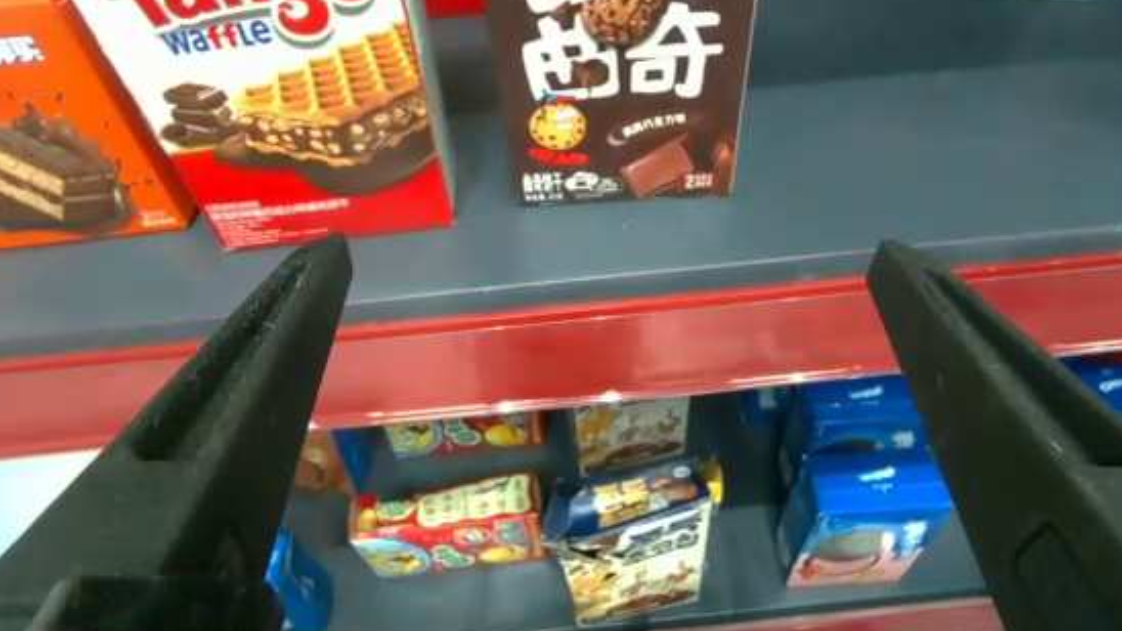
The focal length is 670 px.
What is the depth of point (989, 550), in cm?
8.9
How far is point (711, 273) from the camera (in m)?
0.250
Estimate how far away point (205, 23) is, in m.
0.207
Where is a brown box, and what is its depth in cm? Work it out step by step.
Position in the image: (617, 54)
Edges: (496, 62), (750, 62)
Size in pixels = 750 - 496 = 254 px
Actual size: about 9.0 cm
Distance from the camera = focal length * actual size / size in pixels = 670 * 9.0 / 254 = 23.7 cm
